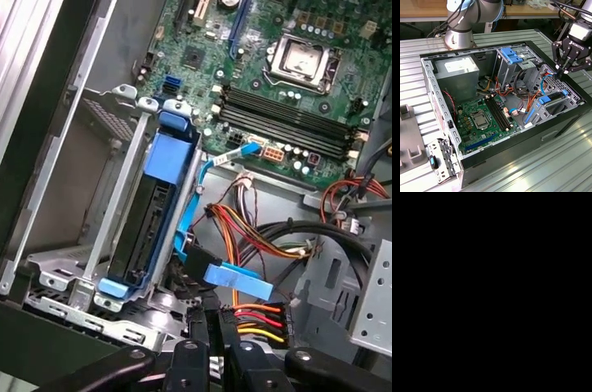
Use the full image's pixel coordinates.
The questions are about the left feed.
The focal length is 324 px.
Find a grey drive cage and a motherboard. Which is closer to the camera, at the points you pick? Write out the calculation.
Grey drive cage: at (73, 205), depth ≈ 29.8 cm
Motherboard: at (284, 73), depth ≈ 33.7 cm
Comparison: 29.8 < 33.7
Closer to the camera: grey drive cage
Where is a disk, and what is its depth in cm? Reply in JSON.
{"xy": [170, 159], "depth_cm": 19.6}
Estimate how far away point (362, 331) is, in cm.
18.0
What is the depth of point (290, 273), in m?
0.338
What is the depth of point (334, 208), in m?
0.311
